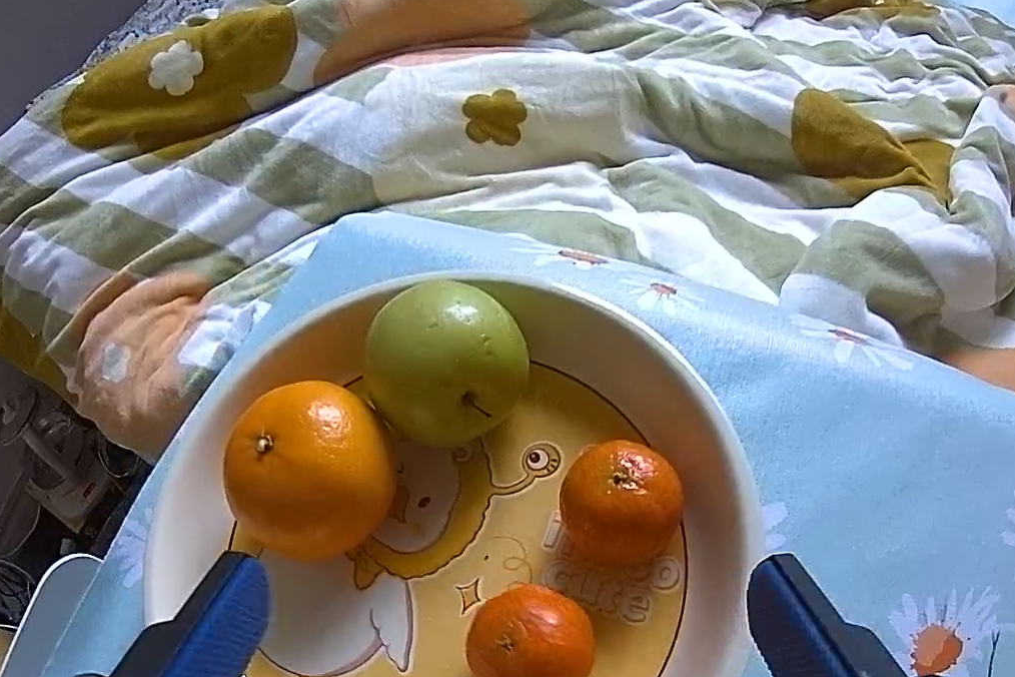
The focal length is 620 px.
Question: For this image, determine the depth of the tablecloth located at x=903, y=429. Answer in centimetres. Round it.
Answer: Approximately 20 cm

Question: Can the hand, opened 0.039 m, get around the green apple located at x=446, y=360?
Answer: No

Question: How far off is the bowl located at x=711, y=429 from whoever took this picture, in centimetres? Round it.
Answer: Approximately 18 cm

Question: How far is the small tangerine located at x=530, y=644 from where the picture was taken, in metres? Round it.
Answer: Approximately 0.15 m

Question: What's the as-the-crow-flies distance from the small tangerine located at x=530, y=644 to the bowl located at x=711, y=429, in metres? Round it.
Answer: Approximately 0.08 m

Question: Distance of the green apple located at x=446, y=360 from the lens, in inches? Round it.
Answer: Approximately 7 in

